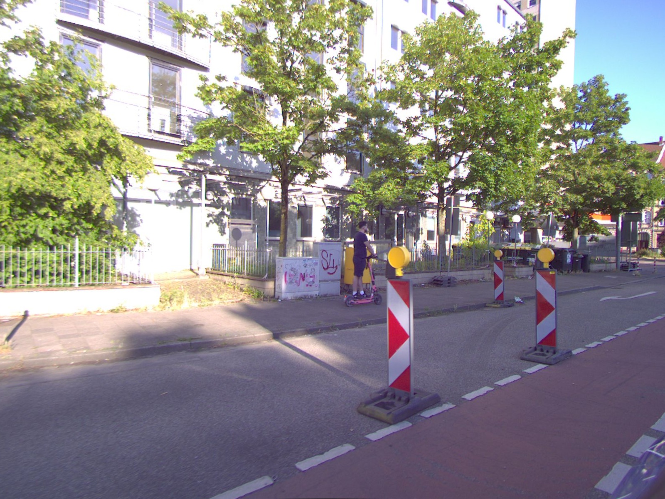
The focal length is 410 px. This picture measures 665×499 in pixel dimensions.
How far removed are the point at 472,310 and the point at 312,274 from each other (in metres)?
3.96

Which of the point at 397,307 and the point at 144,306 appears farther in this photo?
the point at 397,307

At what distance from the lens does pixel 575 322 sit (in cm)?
816

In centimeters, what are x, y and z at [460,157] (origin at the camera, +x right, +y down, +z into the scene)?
(544, -373, 1750)

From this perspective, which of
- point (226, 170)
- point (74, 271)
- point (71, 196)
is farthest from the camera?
point (226, 170)

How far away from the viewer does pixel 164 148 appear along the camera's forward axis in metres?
13.5

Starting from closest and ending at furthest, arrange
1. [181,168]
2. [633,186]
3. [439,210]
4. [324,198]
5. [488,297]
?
[488,297]
[181,168]
[439,210]
[324,198]
[633,186]

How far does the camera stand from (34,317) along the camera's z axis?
7.30m

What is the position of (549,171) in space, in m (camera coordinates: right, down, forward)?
(13.83, -4.79, 26.36)

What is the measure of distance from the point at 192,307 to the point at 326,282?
3.55 metres

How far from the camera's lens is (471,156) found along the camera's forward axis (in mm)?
14702

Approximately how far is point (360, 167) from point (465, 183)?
6.06 metres

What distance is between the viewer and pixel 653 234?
8014 centimetres

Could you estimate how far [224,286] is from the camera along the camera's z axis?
1110cm

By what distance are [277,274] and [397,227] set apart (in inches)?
514

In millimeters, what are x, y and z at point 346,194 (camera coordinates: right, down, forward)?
(553, -2119, 16504)

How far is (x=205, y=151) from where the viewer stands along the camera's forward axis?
14501 millimetres

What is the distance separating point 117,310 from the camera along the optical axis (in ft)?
26.3

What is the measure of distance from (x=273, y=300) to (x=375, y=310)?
2.44 m

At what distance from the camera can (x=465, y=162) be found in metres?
17.6

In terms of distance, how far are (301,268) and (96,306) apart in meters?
4.51

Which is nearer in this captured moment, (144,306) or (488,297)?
(144,306)

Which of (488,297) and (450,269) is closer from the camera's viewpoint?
(488,297)
